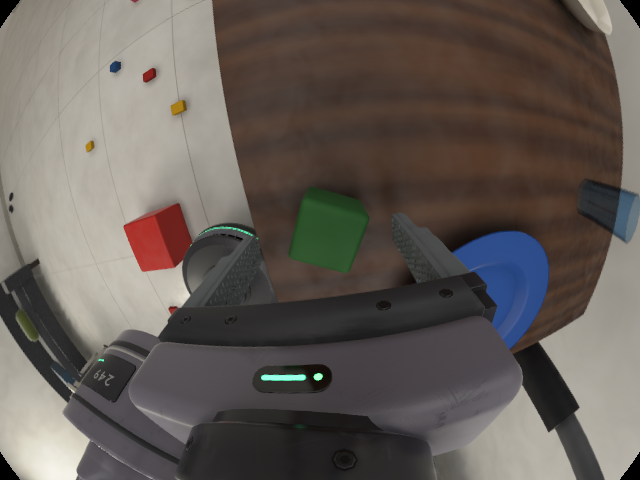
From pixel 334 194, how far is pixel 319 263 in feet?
0.196

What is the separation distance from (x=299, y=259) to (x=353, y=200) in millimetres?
67

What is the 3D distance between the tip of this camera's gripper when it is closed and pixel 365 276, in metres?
0.077

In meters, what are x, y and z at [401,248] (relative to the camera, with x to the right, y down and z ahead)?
(0.057, 0.006, 0.155)

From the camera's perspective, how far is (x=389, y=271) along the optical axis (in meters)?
0.232

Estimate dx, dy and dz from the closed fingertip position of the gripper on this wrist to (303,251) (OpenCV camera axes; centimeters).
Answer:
(-1.6, 1.0, -1.5)

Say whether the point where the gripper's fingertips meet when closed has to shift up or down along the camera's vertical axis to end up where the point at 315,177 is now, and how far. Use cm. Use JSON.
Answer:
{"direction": "up", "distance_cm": 5.3}

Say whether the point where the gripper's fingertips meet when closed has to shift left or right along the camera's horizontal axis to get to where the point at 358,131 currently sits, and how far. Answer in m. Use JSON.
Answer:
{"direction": "right", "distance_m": 0.029}

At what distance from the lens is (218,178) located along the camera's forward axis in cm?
90.9

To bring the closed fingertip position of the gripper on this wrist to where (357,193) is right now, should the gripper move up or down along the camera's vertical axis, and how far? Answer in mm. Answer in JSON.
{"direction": "up", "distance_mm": 40}

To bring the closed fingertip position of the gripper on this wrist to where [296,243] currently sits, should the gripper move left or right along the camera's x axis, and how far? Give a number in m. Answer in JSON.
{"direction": "left", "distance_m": 0.021}

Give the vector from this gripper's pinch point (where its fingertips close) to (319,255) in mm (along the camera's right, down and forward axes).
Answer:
(-4, 13, -15)

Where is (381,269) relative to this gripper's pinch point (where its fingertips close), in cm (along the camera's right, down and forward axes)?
(6.0, 3.2, 4.5)

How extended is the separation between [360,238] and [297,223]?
4.6 centimetres

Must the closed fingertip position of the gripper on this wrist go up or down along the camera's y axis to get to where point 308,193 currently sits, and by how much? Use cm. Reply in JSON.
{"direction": "up", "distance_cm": 3.3}

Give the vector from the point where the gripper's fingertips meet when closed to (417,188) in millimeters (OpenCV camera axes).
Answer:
(86, -46, 11)

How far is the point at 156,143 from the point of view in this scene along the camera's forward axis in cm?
84.1

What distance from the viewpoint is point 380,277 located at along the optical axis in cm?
23.5

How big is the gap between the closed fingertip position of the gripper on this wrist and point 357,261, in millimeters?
59

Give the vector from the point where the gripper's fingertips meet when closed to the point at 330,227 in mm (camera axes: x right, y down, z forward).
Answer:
(4, -7, -24)
